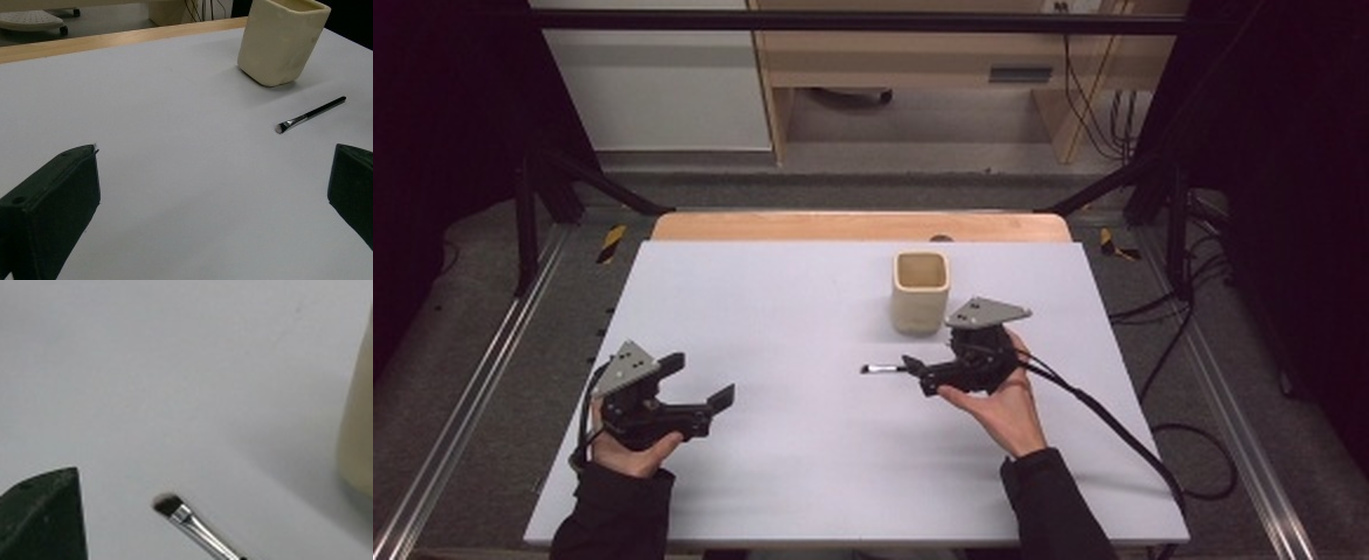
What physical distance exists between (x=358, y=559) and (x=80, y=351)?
20.8cm

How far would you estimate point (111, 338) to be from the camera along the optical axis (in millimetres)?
321

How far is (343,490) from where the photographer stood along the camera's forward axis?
0.228 metres

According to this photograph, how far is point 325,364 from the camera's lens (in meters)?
0.291

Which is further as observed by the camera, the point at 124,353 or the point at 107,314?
the point at 107,314

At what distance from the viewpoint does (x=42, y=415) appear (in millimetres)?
278

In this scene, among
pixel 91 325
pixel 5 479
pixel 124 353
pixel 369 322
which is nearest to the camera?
pixel 369 322

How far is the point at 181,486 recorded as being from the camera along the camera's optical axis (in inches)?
9.35

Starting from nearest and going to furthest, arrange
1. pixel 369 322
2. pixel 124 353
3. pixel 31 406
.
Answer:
1. pixel 369 322
2. pixel 31 406
3. pixel 124 353

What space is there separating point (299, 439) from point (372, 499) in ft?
0.165

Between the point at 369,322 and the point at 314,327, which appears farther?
the point at 314,327

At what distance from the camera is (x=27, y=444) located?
0.866 ft

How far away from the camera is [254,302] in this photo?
339 millimetres

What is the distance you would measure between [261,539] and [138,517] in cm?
5.9

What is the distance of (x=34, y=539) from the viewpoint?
7.7 cm

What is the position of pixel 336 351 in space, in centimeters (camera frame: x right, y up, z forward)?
(9.5, 4.3, 29.9)

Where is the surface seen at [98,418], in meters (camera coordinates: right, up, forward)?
(-0.048, 0.001, 0.274)

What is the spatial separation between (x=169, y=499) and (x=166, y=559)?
0.104 ft

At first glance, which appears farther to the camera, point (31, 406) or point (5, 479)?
point (31, 406)

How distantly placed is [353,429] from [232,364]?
0.111 m

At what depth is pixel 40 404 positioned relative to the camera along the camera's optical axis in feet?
0.932

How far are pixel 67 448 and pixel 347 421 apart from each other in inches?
5.69

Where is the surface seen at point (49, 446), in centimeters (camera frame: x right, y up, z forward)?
(-7.1, -1.5, 26.2)
